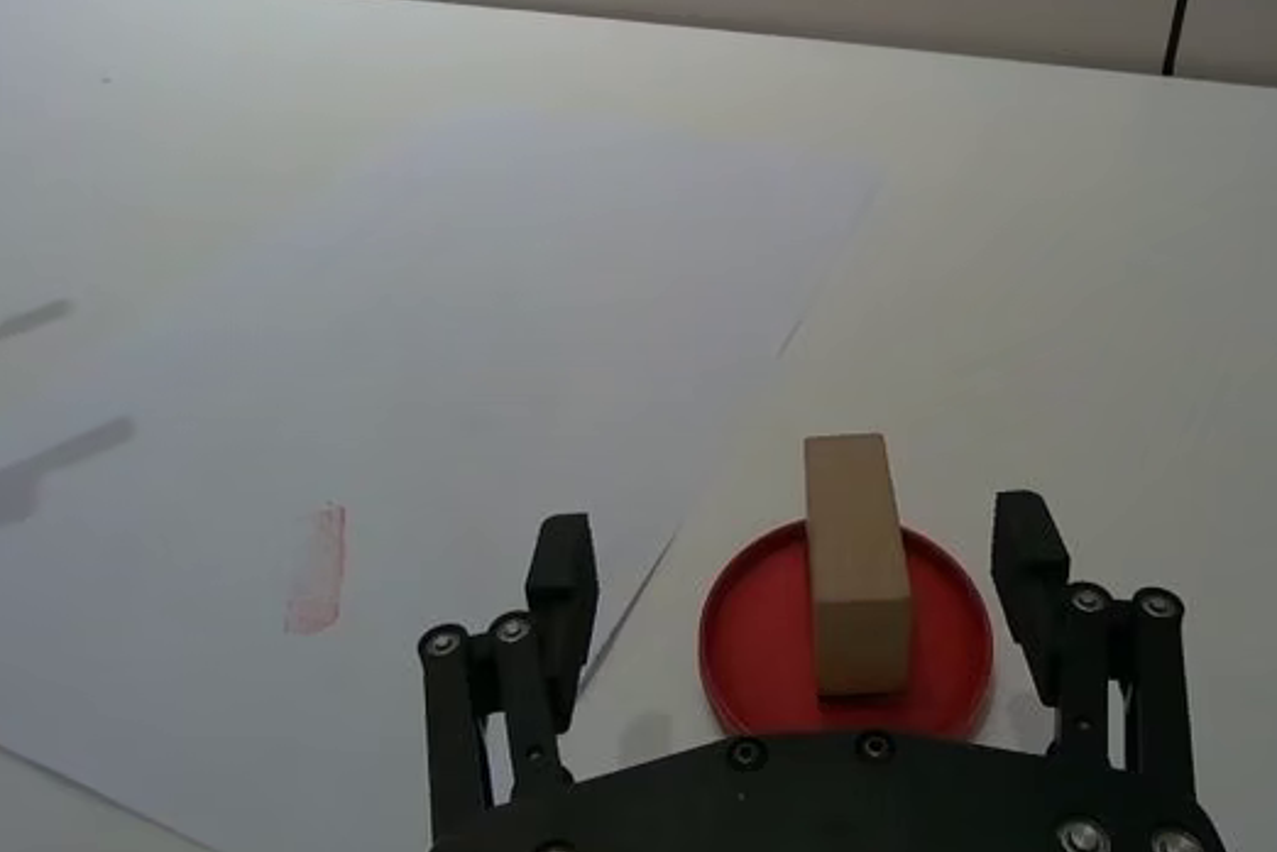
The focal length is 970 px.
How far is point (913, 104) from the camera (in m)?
0.432
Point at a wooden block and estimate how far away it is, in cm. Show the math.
Pixel: (859, 583)
Edges: (851, 437), (866, 691)
Span in pixels = √((866 - 851)² + (691 - 437)²) = 254 px
Actual span ≈ 5.4 cm
Distance from the camera = focal length × actual span / span in pixels = 970 × 5.4 / 254 = 20.6 cm
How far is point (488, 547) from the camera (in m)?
0.246
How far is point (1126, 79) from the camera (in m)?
0.444
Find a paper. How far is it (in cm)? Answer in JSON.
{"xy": [522, 321], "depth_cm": 31.6}
